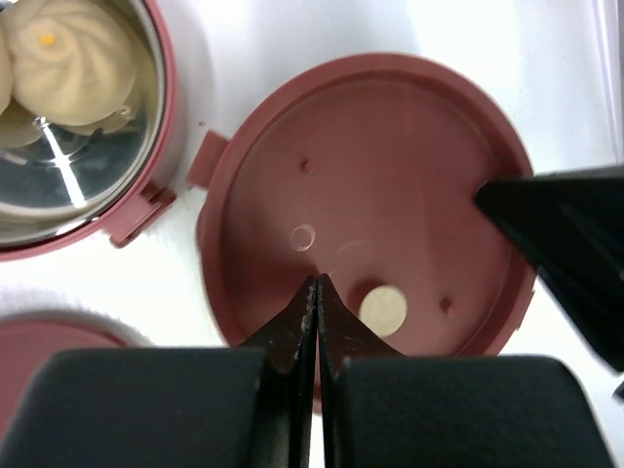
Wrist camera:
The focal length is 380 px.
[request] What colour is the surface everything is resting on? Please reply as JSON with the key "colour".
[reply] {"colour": "white"}
[request] Tell me whether the point at <390, 175> is closer to the camera than the surface at <58, 327>.
[reply] Yes.
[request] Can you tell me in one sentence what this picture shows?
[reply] A dark gripper is held over a reddish-brown round lid on a white surface, next to a metal-lined container holding pale, bun-like food.
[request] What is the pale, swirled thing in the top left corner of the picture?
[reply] It looks like a steamed bun or dumpling.
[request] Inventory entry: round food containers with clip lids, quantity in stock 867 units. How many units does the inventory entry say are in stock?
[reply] The entry says 867 units are in stock.
[request] Less than 40 cm between the lens and the surface at <495, 263>?
[reply] Yes.
